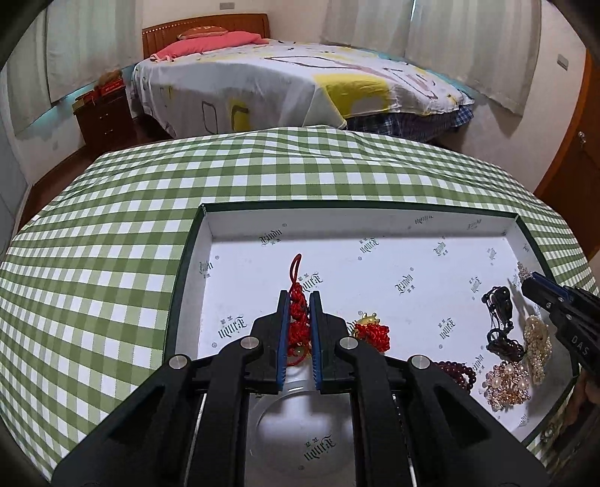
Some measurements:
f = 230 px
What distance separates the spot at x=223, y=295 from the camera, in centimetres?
14.5 cm
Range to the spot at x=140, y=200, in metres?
0.199 m
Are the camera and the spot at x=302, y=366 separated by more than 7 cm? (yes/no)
yes
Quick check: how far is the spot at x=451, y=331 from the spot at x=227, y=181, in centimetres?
23.8 cm
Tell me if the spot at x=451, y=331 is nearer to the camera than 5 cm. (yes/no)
no
